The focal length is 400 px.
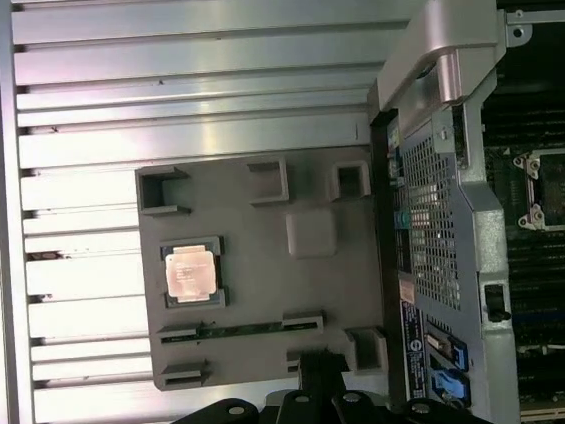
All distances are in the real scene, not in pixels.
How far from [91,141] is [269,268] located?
8.12 inches

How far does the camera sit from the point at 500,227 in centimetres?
20.4

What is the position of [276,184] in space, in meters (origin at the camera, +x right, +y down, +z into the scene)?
(-0.005, -0.025, 0.368)

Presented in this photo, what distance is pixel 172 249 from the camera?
355 millimetres

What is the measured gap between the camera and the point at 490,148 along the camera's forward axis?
0.357m

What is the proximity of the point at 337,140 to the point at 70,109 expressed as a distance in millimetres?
255

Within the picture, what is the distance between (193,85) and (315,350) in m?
0.274

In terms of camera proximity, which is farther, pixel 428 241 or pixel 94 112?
pixel 94 112

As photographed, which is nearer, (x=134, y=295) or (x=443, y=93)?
(x=443, y=93)

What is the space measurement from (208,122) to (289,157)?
84 mm

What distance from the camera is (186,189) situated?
0.369m

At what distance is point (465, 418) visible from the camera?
10.2 cm

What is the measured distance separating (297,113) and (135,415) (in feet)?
1.056

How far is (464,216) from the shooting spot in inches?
8.44

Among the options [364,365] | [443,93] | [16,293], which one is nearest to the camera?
[443,93]

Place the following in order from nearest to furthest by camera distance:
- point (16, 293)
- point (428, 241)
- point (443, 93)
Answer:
point (443, 93) → point (428, 241) → point (16, 293)

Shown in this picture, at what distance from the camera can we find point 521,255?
0.352m

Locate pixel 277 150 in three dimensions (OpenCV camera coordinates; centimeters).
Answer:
(-0.4, -5.8, 37.7)

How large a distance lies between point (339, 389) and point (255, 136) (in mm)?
287

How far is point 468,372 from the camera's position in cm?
22.1

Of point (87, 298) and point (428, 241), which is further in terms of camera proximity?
point (87, 298)

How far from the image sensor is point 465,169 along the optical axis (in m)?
0.221

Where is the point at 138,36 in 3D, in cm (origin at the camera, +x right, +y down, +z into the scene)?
(-13.7, -16.7, 38.3)
